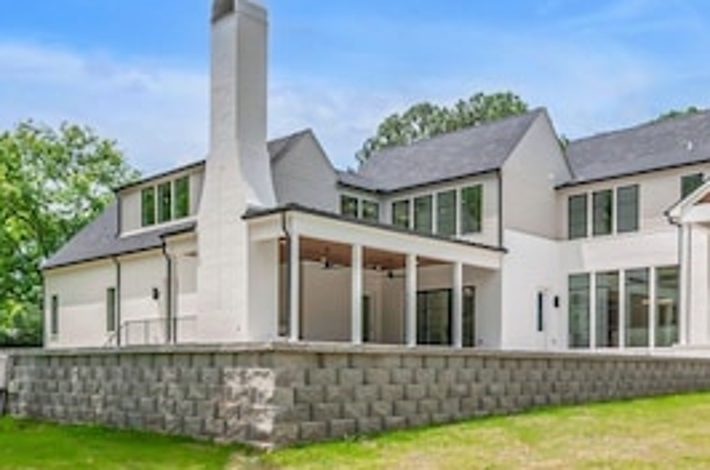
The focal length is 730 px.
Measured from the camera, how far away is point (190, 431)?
9.35 metres

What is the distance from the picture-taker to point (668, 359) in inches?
542

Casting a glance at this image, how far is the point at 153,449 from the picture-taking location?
8.56 metres

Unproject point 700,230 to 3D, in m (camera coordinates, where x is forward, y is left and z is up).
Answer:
(18.38, -8.66, -0.01)

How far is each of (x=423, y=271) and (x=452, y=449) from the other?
14572mm

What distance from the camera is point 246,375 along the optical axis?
8.62 metres

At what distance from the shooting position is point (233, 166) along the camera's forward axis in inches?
626

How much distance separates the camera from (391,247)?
55.6ft

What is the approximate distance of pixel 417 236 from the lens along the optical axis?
17.3m

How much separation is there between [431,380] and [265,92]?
848 centimetres

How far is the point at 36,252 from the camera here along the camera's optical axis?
3245 centimetres

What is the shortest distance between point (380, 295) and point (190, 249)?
6103 mm

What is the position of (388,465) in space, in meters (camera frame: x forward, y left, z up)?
(6.82, -0.33, -2.26)

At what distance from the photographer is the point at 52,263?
83.6 ft

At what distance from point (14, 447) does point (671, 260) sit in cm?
1703

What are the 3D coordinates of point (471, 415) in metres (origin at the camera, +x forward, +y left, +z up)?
(9.98, -1.64, -2.57)

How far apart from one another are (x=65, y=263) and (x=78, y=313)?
72.6 inches
